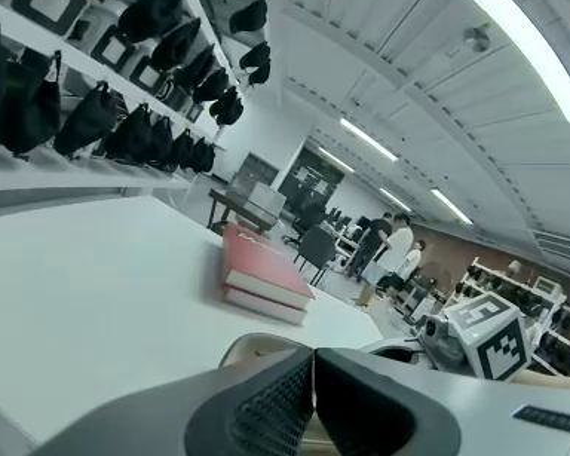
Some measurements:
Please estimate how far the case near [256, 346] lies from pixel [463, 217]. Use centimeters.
~479.5 cm
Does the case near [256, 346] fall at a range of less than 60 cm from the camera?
Yes
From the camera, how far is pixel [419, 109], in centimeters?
~224.8 cm
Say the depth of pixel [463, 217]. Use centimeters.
~353.7 cm
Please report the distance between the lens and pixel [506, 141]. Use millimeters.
~1807 mm
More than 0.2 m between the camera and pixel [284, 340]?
Yes
